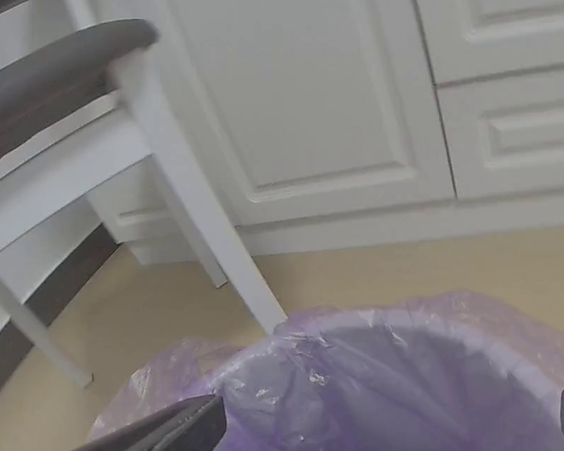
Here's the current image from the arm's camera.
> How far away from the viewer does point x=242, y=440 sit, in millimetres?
212 millimetres.
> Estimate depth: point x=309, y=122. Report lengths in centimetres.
Depth: 53.3 centimetres.
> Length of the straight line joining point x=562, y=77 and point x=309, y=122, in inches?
Best guess: 14.1 inches.
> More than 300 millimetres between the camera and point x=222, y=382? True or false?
false
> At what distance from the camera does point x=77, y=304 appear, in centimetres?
It's roughly 95.7 centimetres from the lens.
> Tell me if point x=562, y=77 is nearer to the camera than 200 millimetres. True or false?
false
